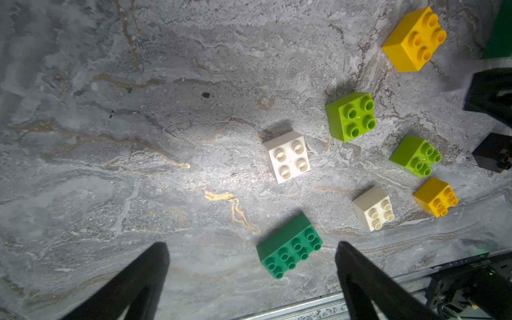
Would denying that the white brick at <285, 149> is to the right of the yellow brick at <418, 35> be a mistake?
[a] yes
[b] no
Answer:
b
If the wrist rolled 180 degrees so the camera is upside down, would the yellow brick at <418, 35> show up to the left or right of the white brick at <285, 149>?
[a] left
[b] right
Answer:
a
